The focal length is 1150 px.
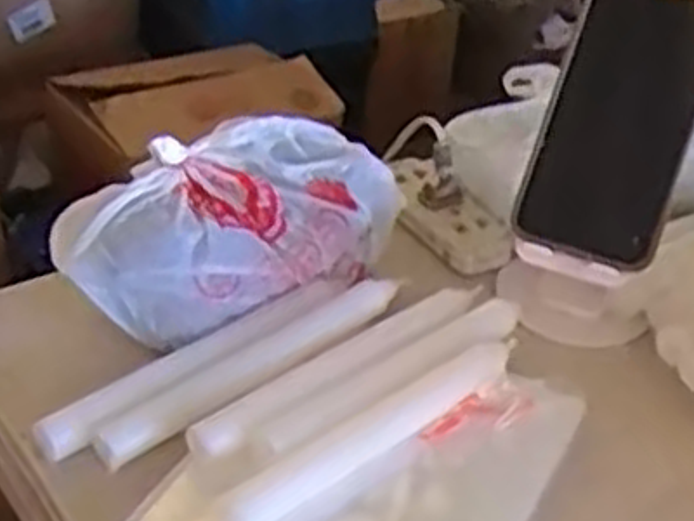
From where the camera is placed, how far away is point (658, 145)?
2.112 feet

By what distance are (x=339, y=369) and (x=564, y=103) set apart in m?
0.207

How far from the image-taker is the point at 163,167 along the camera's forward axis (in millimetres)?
654

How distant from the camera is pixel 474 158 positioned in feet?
2.579

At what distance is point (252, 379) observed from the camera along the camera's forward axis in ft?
1.926

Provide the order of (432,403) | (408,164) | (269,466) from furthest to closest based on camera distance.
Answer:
(408,164), (432,403), (269,466)

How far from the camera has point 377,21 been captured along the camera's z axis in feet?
7.616

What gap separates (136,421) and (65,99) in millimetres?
1195

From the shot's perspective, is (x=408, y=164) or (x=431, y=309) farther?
(x=408, y=164)

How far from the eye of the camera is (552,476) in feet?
1.894

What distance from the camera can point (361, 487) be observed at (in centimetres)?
55.1

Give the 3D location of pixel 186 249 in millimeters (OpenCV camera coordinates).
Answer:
(-85, -6, 607)

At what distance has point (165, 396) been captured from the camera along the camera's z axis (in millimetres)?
575

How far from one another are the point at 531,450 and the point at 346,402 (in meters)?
0.098

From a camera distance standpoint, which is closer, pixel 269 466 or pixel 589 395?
pixel 269 466

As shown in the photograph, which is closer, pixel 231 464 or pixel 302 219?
pixel 231 464

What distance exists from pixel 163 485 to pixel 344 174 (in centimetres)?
22.2

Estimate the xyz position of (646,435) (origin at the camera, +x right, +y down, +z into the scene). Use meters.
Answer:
(0.157, 0.091, 0.606)

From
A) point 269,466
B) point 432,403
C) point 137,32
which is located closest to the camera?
point 269,466

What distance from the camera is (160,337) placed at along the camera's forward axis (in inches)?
24.29

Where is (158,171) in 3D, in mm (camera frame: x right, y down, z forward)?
(-108, -51, 652)

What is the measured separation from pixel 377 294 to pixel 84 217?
0.561 feet

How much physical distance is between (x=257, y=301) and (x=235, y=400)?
78mm
